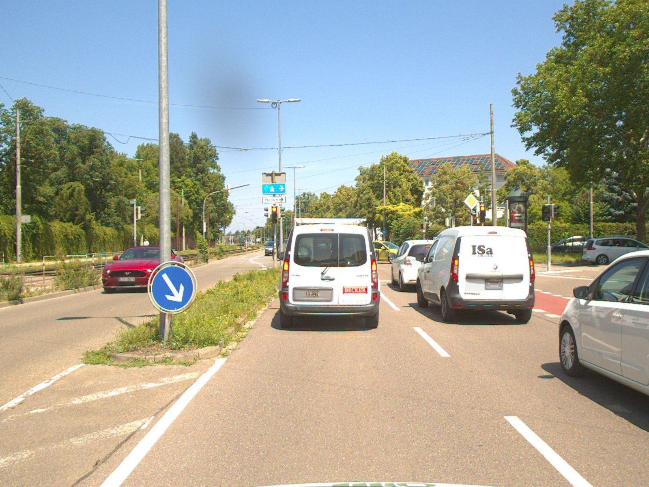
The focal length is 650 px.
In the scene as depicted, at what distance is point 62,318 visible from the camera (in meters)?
13.8

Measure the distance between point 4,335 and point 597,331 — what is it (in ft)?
31.5

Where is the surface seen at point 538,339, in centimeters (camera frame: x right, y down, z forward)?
(338, 145, 1027)

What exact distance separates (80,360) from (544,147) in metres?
44.8

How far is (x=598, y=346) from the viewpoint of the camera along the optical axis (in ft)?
22.4

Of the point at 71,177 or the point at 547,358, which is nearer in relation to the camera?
the point at 547,358

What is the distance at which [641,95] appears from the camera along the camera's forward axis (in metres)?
40.1

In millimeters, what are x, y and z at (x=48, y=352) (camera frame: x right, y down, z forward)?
(-3893, 1460, 9418)

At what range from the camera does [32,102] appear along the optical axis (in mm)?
49618

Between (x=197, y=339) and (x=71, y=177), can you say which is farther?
(x=71, y=177)

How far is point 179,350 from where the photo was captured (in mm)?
8628

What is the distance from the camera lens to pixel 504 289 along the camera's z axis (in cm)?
1204

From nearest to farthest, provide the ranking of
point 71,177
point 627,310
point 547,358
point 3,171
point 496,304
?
1. point 627,310
2. point 547,358
3. point 496,304
4. point 3,171
5. point 71,177

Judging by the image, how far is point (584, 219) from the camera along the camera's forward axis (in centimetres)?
6315

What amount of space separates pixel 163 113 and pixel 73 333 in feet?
13.8

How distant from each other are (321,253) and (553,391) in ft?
22.8

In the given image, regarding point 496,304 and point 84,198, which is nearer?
point 496,304

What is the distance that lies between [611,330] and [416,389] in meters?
2.03

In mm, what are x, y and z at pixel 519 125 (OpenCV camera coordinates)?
(14313, -8250, 47557)

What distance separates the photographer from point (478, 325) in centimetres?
1193

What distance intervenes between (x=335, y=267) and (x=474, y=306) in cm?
279

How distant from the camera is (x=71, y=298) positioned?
1884 cm

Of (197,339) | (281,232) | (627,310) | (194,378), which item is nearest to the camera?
(627,310)
